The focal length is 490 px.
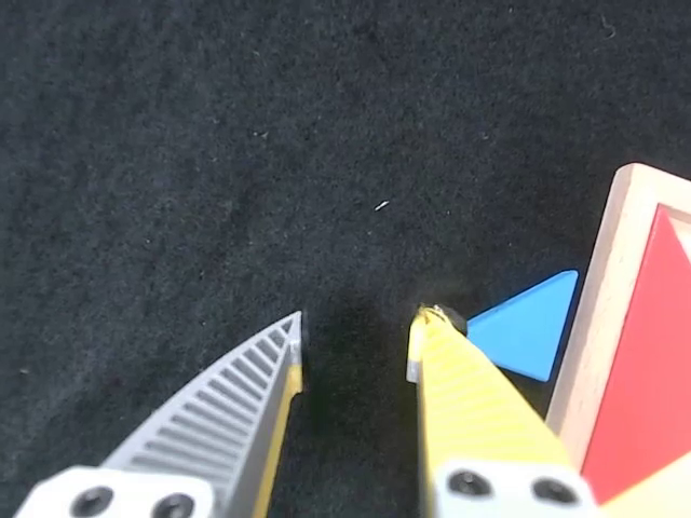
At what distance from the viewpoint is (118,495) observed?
0.069 m

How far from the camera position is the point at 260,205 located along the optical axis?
0.465 ft

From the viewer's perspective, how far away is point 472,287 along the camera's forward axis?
14.6 centimetres

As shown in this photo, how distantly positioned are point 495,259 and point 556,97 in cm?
5.4

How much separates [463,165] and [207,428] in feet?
0.340

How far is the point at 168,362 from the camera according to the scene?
0.137m

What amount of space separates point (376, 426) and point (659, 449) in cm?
8.3

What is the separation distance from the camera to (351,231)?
0.472ft

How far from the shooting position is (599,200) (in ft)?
0.497

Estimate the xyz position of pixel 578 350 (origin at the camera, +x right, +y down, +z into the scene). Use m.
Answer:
(0.071, 0.028, 0.143)

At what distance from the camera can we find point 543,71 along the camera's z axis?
0.152 m

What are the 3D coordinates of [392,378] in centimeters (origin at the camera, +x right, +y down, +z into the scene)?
(1.7, 3.7, 14.3)

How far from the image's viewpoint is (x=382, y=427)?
0.142 m

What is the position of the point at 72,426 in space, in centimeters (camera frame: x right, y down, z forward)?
(-7.1, 4.7, 13.4)

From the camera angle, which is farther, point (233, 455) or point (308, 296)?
point (308, 296)

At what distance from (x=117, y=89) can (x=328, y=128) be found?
61 mm

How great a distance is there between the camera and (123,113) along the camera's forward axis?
14.0 centimetres

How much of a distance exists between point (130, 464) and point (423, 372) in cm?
6.0

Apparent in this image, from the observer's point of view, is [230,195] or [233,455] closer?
[233,455]

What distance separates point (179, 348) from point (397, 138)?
0.287ft
